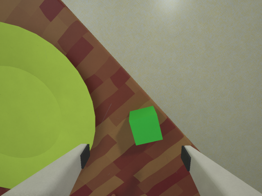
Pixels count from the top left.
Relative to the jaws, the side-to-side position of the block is 13 mm right.
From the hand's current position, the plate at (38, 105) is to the left.
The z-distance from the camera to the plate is 216 mm.
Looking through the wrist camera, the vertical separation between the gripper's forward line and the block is 12 mm up.
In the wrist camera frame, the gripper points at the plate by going up.
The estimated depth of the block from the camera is 184 mm.
